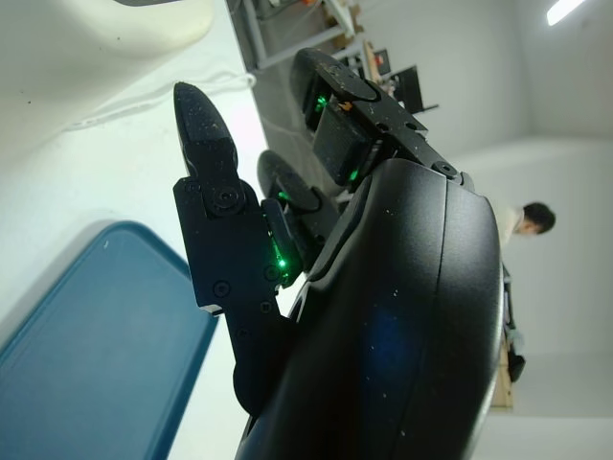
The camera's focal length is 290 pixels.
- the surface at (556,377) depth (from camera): 2617 mm
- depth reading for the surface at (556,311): 2741 mm
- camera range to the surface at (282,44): 2528 mm
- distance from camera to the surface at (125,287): 254 mm
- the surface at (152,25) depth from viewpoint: 123 mm
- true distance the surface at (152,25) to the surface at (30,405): 241 mm
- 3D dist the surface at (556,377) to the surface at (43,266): 3824 mm
